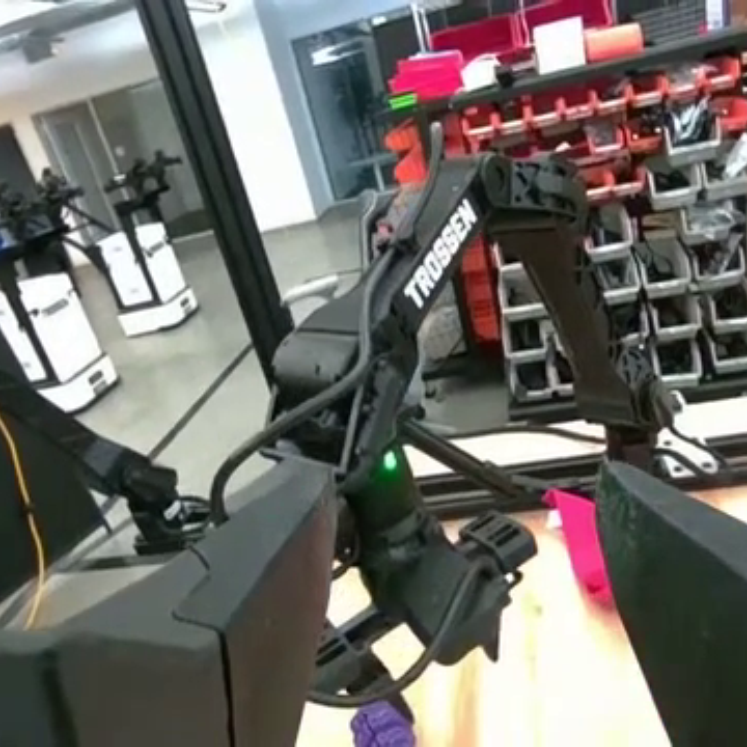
Looking through the camera, the white label at pixel (440, 256) is about 0.444 m away.
